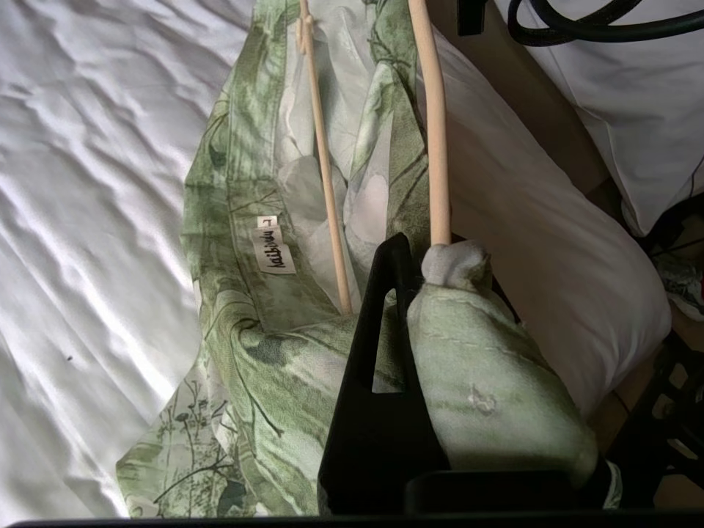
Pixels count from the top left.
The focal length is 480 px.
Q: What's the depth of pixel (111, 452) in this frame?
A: Roughly 0.343 metres.
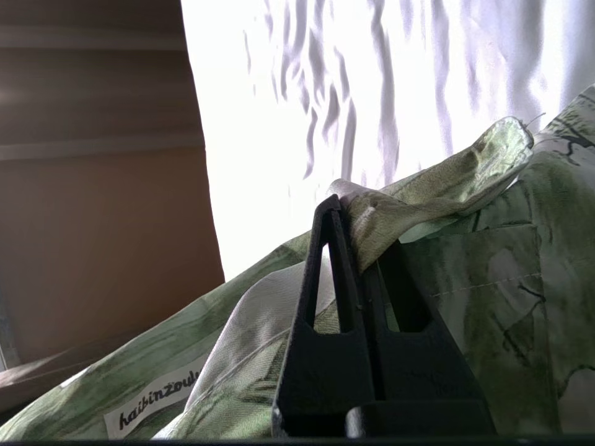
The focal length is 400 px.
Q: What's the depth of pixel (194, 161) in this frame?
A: Roughly 1.429 metres.
